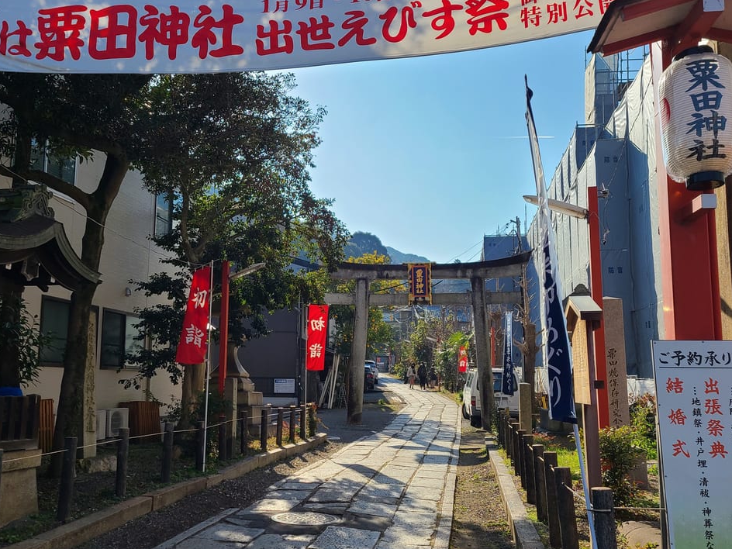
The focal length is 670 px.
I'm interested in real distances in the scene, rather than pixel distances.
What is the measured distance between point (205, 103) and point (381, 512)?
6.57m

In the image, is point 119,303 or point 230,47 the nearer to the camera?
point 230,47

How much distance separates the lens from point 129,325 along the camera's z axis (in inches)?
643

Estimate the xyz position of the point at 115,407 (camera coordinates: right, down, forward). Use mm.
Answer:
(-5813, 3081, 15246)

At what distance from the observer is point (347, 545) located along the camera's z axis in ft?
24.3

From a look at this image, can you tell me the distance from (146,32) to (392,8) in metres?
2.19

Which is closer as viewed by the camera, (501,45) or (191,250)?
(501,45)

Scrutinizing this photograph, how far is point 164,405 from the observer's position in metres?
15.3

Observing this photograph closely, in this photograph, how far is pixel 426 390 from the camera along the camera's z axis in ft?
191

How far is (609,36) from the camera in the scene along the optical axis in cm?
522

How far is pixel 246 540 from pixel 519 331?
1865 centimetres

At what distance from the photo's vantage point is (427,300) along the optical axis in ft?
81.4

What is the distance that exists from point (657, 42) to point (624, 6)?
31.5 inches

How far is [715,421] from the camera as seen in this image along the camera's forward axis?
4372 millimetres

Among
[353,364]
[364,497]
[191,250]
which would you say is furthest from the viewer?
[353,364]

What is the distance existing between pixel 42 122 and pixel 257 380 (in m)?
23.0

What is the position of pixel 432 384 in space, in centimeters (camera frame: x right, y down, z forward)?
(624, 1050, 6373)

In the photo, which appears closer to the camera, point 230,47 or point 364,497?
point 230,47

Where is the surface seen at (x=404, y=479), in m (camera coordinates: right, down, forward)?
(0.70, 3.78, 12.30)

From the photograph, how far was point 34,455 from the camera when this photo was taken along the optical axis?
24.0 ft

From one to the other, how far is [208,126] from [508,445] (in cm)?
901

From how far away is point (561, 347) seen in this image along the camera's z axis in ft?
16.6

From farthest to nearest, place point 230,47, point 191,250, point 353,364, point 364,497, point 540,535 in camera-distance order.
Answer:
1. point 353,364
2. point 191,250
3. point 364,497
4. point 540,535
5. point 230,47
